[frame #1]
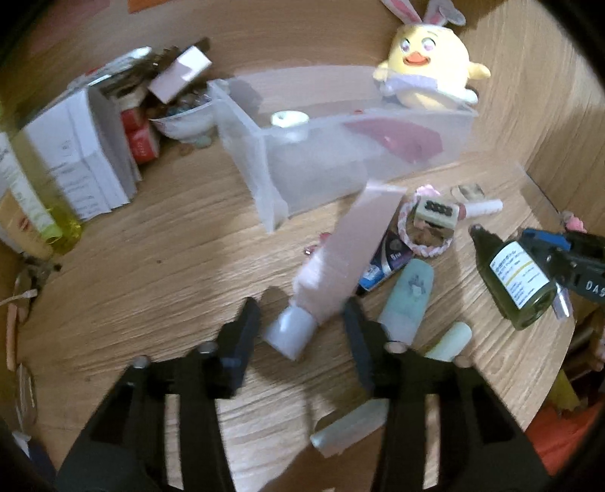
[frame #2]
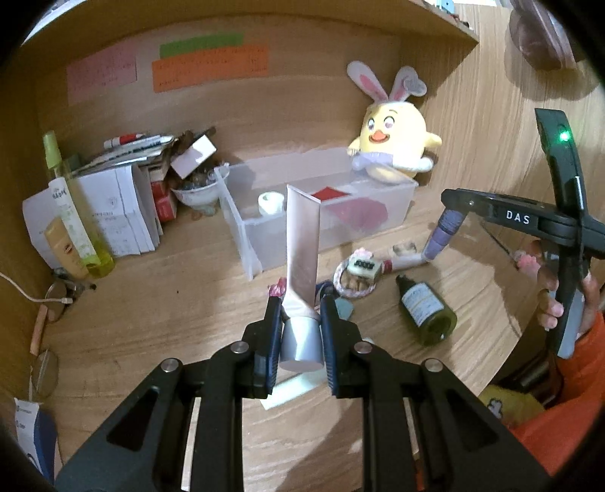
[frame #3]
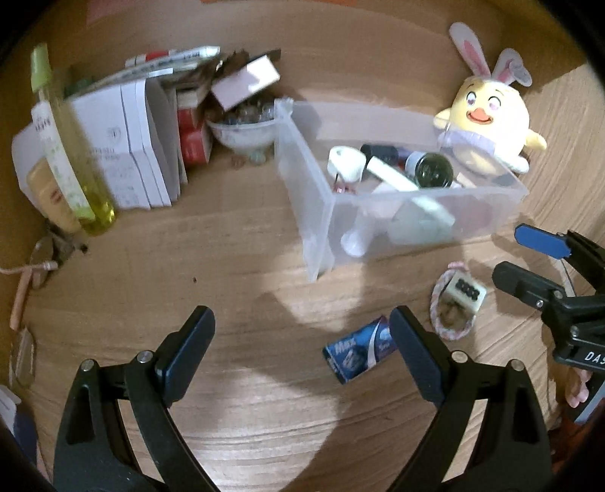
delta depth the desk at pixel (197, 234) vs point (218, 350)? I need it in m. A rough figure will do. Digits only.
0.06
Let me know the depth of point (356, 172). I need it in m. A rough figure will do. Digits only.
0.23
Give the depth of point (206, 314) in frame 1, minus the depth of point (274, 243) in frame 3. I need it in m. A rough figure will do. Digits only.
-0.06
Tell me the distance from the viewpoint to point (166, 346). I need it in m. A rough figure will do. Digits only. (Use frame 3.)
0.07
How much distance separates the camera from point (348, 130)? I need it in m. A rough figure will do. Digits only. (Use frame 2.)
0.48
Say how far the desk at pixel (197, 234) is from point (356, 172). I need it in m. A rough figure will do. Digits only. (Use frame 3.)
0.17
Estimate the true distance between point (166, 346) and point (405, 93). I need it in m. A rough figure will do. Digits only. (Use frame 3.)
0.44
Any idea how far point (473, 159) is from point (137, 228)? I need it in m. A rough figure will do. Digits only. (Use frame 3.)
0.44
